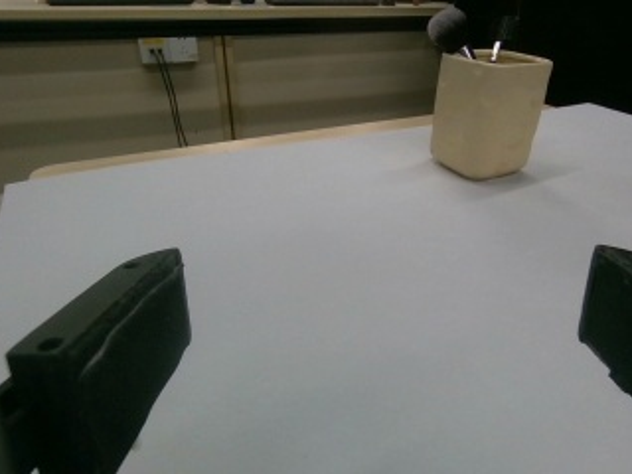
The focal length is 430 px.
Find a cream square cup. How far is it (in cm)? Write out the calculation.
Location: (490, 93)
Edge pixels: (436, 106), (537, 122)
Apparent size = √((537 − 436)² + (122 − 106)²) = 102 px
True size ≈ 9.6 cm
Distance from the camera = focal length × true size ÷ apparent size = 430 × 9.6 ÷ 102 = 40.5 cm
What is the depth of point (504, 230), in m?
0.34
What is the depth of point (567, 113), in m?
0.65
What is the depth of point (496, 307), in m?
0.26
